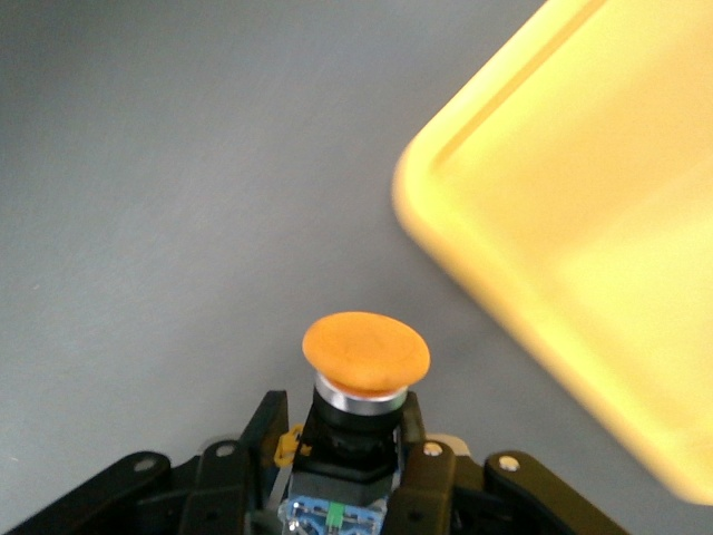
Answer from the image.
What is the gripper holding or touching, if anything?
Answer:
A push button with a rounded cap
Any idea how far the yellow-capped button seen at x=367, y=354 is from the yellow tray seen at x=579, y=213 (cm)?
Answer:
18.6
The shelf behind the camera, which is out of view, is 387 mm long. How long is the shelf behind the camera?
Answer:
The shelf behind the camera is 387 mm long.
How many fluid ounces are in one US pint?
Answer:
16 fluid ounces
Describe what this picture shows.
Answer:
A black robot gripper holds an orange mushroom-shaped push button above a plain grey surface, with a yellow tray at the upper right.
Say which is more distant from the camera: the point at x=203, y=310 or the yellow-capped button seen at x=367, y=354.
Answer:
point at x=203, y=310
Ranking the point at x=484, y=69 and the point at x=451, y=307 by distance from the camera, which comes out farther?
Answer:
point at x=451, y=307
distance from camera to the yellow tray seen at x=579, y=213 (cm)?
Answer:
25.1
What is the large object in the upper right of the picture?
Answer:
A yellow plastic tray
